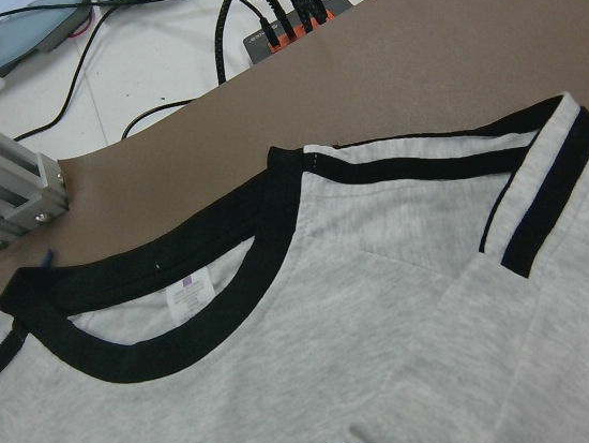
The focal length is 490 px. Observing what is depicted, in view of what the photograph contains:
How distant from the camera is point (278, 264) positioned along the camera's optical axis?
0.829ft

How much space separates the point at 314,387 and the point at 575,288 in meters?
0.120

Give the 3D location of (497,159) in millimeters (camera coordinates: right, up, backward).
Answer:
(98, 30, -236)

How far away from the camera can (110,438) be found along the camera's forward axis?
9.82 inches

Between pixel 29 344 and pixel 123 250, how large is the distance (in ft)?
0.230

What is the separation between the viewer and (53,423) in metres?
0.260

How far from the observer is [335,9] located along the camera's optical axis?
40.0 centimetres

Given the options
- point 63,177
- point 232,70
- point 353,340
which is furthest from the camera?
point 232,70

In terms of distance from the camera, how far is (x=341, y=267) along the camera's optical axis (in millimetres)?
243

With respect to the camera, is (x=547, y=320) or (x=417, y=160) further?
(x=417, y=160)

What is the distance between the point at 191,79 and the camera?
1.495 feet

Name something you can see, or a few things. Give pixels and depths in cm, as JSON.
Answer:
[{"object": "black collar", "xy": [138, 349], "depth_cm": 26.1}]

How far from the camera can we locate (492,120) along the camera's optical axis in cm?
25.0

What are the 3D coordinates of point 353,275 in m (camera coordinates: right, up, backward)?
(0.029, -0.026, -0.240)

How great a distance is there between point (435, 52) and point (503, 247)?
125 mm

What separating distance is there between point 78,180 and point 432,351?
226 mm

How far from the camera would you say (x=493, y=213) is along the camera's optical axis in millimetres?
213

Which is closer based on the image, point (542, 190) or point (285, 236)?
point (542, 190)
